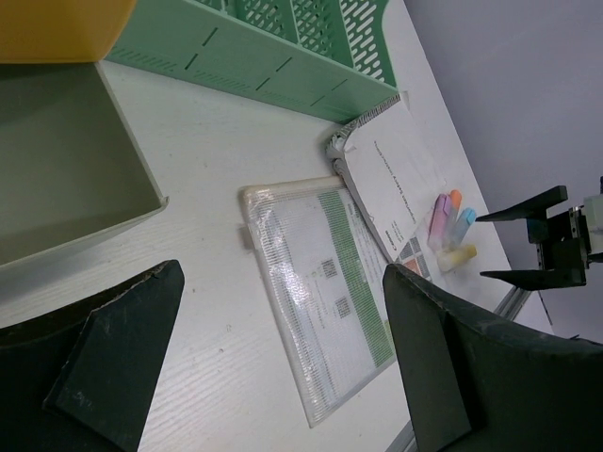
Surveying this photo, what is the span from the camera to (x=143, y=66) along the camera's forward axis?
325 millimetres

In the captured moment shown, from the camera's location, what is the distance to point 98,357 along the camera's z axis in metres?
0.09

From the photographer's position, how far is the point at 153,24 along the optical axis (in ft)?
0.92

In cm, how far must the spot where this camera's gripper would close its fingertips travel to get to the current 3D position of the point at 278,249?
22.2

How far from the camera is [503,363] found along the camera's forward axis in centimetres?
6.4

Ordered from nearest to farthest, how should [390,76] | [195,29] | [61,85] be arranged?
[61,85], [195,29], [390,76]

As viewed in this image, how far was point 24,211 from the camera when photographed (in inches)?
8.89

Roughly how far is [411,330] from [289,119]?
14.40 inches

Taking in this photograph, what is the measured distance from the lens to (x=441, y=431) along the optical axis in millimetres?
92

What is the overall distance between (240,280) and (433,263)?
1.125 feet

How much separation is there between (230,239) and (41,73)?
0.610 feet

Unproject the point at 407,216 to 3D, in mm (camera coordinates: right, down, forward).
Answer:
(162, -19, 530)

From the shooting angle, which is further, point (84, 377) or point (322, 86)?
point (322, 86)

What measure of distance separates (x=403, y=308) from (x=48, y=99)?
22.9cm

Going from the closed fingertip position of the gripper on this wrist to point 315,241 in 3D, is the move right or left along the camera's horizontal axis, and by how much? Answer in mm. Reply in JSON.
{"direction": "right", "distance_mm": 28}

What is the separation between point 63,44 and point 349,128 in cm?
34.7

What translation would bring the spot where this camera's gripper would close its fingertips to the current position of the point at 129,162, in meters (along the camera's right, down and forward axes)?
(-0.088, -0.055, 0.060)

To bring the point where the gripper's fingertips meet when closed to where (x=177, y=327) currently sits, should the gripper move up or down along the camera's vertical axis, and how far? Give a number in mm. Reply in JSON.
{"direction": "down", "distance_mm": 60}

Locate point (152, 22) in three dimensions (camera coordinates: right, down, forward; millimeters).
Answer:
(-108, -158, 278)

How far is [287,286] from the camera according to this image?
0.37 meters

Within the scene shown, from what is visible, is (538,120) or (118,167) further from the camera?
(538,120)

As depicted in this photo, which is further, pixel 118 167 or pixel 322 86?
pixel 322 86

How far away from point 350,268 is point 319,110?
0.20 m

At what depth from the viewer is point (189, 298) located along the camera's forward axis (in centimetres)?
30.2

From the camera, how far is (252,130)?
1.296 feet

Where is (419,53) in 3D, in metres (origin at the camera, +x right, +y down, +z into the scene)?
(0.254, -0.358, 0.744)

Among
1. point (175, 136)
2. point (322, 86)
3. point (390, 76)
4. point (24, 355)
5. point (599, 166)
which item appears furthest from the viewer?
point (599, 166)
